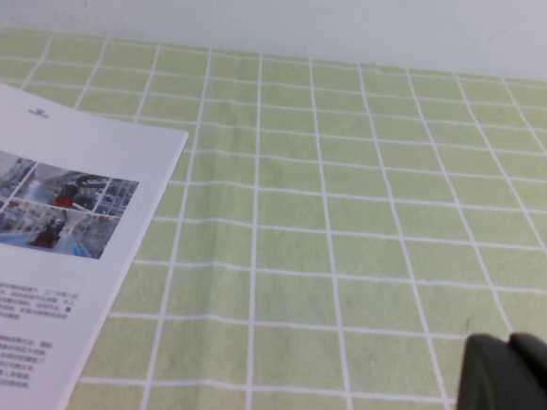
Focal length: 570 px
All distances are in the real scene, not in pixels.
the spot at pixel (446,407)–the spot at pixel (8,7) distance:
0.515 m
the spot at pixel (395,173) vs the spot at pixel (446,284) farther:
the spot at pixel (395,173)
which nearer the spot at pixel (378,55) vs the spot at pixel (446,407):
the spot at pixel (446,407)
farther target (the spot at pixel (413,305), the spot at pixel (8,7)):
the spot at pixel (8,7)
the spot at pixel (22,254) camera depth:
0.323 m
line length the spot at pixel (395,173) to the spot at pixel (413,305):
0.133 m
